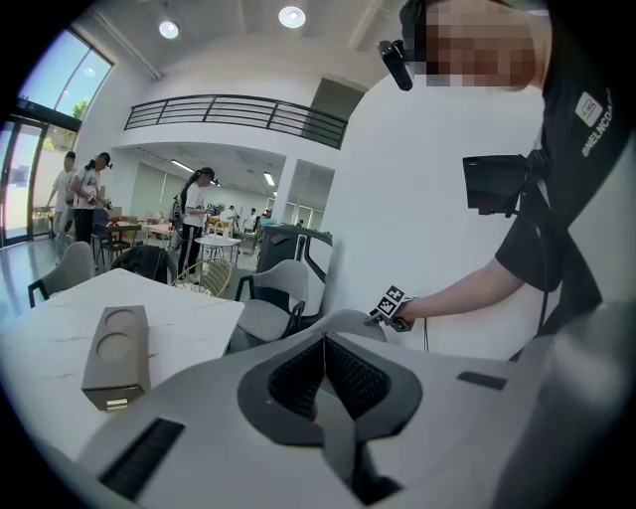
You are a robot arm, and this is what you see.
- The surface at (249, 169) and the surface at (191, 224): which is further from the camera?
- the surface at (249, 169)
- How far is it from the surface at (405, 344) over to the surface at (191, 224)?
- about 230 cm
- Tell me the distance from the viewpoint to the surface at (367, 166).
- about 135 cm
